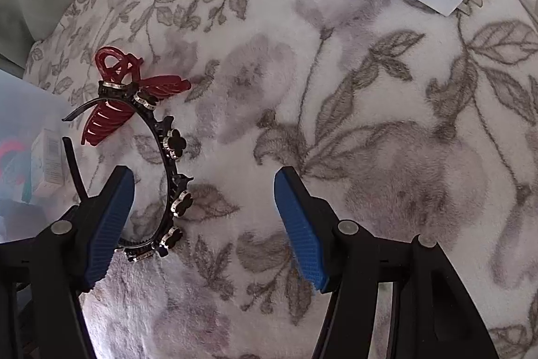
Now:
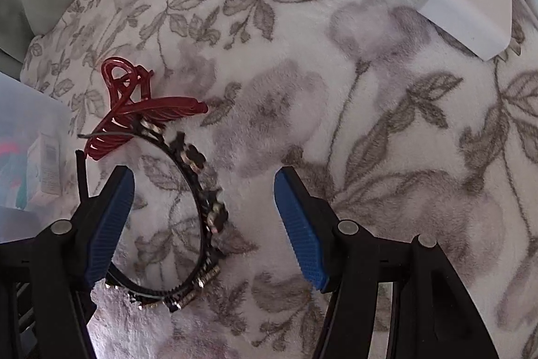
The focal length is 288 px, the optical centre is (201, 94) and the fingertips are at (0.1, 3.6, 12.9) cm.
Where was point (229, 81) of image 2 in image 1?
[208, 59]
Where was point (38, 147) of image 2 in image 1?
[41, 141]
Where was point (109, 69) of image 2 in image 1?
[102, 58]
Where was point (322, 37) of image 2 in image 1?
[289, 11]
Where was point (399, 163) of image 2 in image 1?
[366, 116]
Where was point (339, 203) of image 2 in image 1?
[311, 159]
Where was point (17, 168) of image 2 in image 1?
[22, 166]
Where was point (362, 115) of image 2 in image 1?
[328, 76]
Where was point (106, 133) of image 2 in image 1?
[102, 117]
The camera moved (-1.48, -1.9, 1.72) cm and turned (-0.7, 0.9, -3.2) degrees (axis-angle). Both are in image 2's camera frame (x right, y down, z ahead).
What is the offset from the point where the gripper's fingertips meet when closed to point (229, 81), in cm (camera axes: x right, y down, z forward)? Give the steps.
Same point in image 1: (208, 59)
Lens distortion: small
Without the rotation = (208, 59) rotated by (0.7, -0.9, 3.2) degrees = (206, 56)
Parallax in y = 56 − 81 = -25 px
Pixels from centre = 56 − 94 = -38 px
Depth = (focal length × move down − pixels from centre × move ahead) / parallax = (288 × (-1.9) − (-38) × 1.72) / (-25) = (-547.2 − (-65.36)) / (-25) = -481.84 / (-25) = 19.3 cm
Right of the camera = (x − centre x) × depth / focal length = (229 − 201) × 19.3 / 288 = 1.9 cm
Down from the camera = (y − centre y) × depth / focal length = (81 − 94) × 19.3 / 288 = -0.9 cm
From the fingertips = (right, down, depth) − fingertips = (1.9, -0.9, 19.3) − (0.1, 3.6, 12.9) = (1.8, -4.5, 6.4) cm
Would the fingertips close on that exact spot? no
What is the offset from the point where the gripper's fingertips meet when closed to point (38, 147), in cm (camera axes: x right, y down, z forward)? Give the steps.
Same point in image 1: (41, 141)
Lens distortion: too large to triangulate
Depth by eye ≈ 26.4 cm
Right of the camera ≈ -17.2 cm
Down from the camera ≈ 5.5 cm
From the fingertips = (right, down, depth) − fingertips = (-17.2, 5.5, 26.4) − (0.1, 3.6, 12.9) = (-17.3, 1.9, 13.5) cm
Would the fingertips close on that exact spot? no
